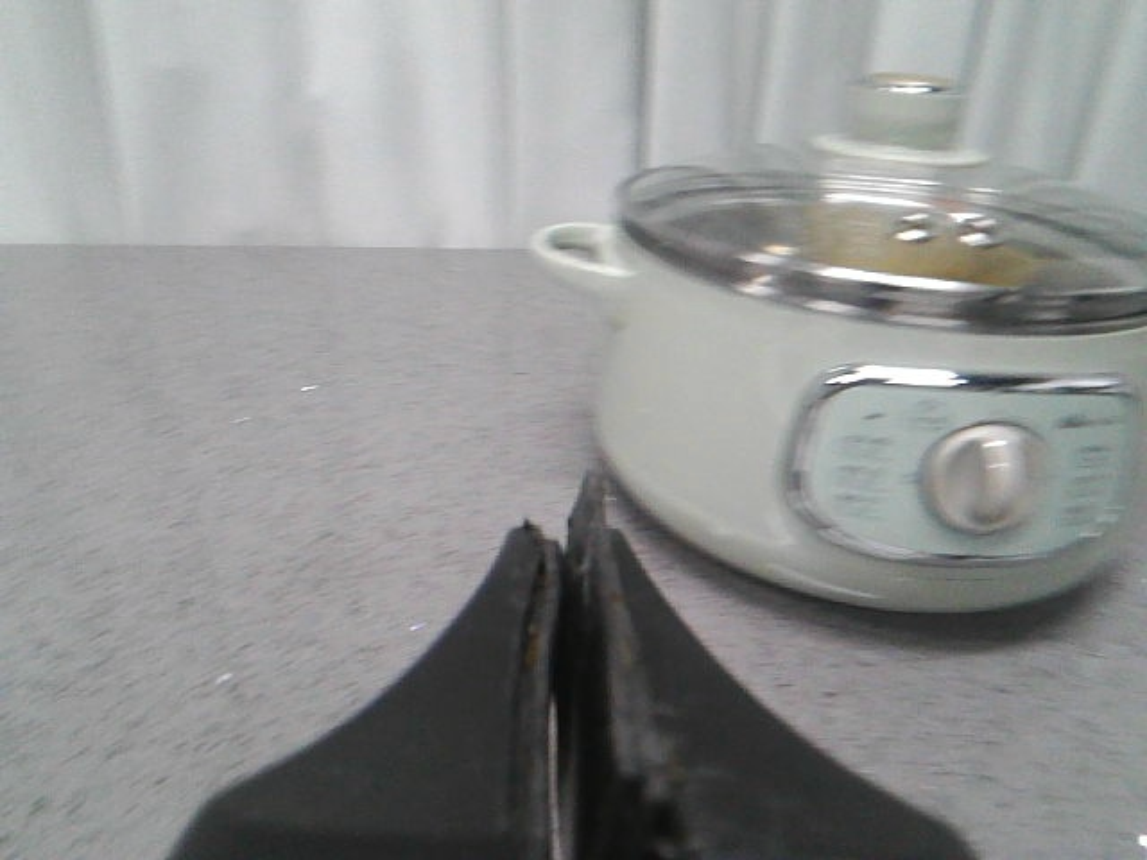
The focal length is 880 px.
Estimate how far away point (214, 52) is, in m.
0.680
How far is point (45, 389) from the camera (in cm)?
51.1
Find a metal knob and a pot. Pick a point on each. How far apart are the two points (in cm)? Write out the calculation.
Metal knob: at (981, 470), depth: about 29.3 cm
Pot: at (873, 375), depth: about 29.7 cm
Offset in the image plane: about 4.6 cm
Depth offset = 29.7 - 29.3 = 0.4 cm
Distance = sqrt(offset in the image plane^2 + depth offset^2) = sqrt(4.6^2 + 0.4^2) = 4.6 cm
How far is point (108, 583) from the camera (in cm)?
35.9
